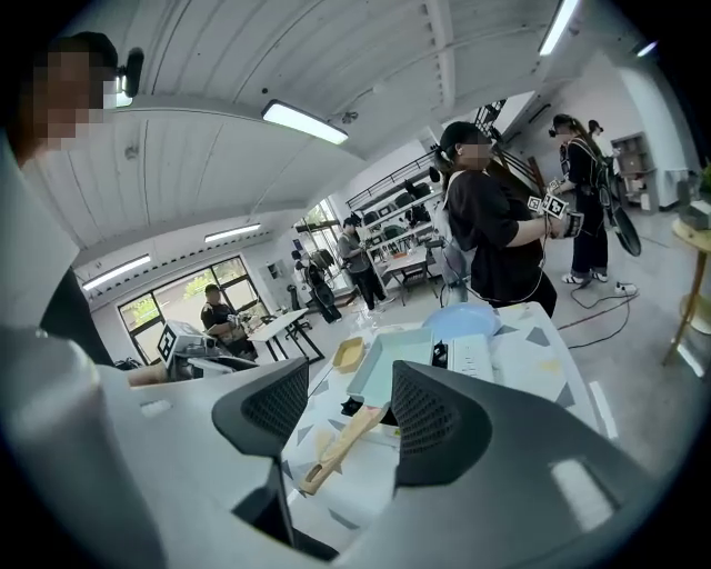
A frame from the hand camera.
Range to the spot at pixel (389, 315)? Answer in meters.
2.49 m
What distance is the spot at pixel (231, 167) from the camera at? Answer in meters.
1.65 m
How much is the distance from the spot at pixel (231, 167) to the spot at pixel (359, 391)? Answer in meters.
2.72 m
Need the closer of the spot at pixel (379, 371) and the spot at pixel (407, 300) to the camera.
the spot at pixel (379, 371)
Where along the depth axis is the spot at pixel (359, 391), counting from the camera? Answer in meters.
0.33 m
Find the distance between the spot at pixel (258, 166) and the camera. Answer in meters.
1.94 m
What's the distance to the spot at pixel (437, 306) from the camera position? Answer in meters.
2.04 m
